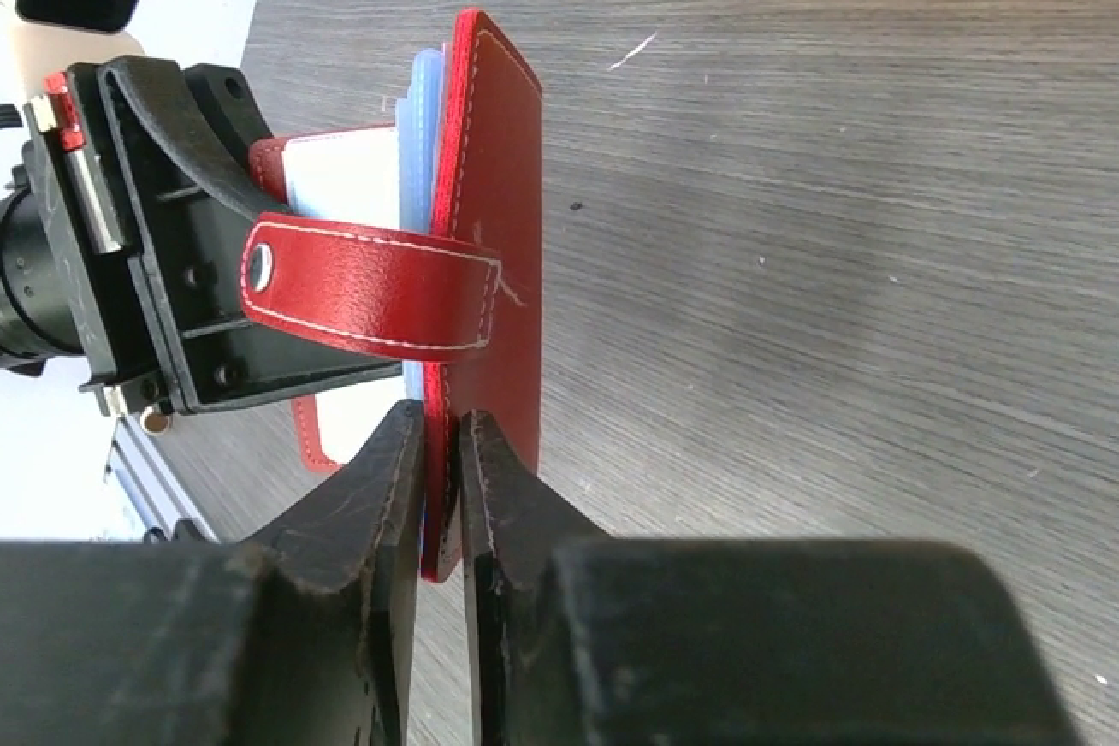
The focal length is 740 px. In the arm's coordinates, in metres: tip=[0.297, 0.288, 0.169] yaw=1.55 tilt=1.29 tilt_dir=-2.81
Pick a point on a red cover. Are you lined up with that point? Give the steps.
Red cover: pixel (469, 267)
Where the gripper would land if lowered vertically: (790, 462)
Offset right in the picture ≈ 0.029 m, ignoring height (the point only appears left of the landing spot because of the viewpoint)
Offset up in the picture ≈ 0.022 m
Picture right, in the arm's axes = (cos(yaw), sin(yaw)) = (cos(1.55), sin(1.55)) = (0.021, 1.000)
Picture up, in the arm's axes = (-sin(yaw), cos(yaw)) = (-1.000, 0.021)
Move = offset right × picture right + offset up × picture up = 0.029 × (0.021, 1.000) + 0.022 × (-1.000, 0.021) = (-0.021, 0.029) m
New position = tip + move = (0.297, 0.288) + (-0.021, 0.029) = (0.276, 0.317) m
Length of the move = √((-0.021)² + 0.029²) = 0.036 m
Lined up (within 0.02 m)? 0.036 ≥ 0.02, so no
